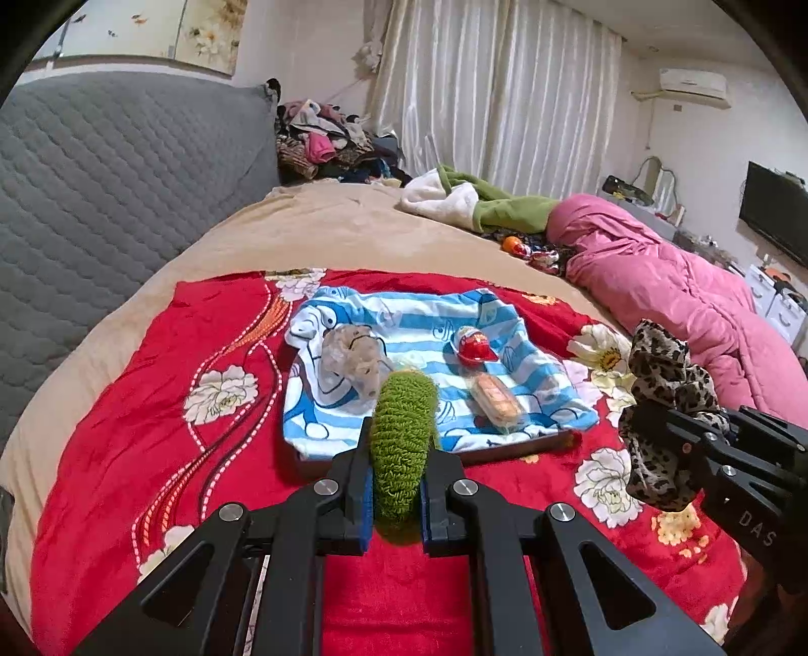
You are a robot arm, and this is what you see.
the green scrunchie at (402, 429) width (real) = 0.017 m
dist the grey quilted headboard at (169, 156) to the tan sheet at (329, 224) = 0.548 m
depth to the green scrunchie at (402, 429) = 0.090 m
